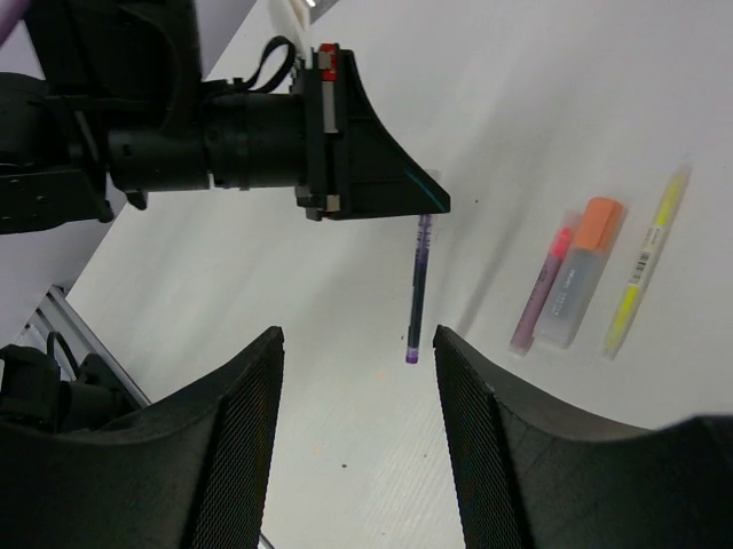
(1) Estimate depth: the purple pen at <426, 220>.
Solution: It's roughly 32.1 cm from the lens.
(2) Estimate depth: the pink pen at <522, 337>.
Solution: It's roughly 33.2 cm from the lens.
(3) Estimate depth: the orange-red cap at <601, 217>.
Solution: It's roughly 32.4 cm from the lens.
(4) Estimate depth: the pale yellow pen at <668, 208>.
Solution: It's roughly 31.5 cm from the lens.
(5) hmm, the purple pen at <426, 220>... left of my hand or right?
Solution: Right, judging by the image.
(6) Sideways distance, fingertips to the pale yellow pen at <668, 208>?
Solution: Probably 21.9 cm right.
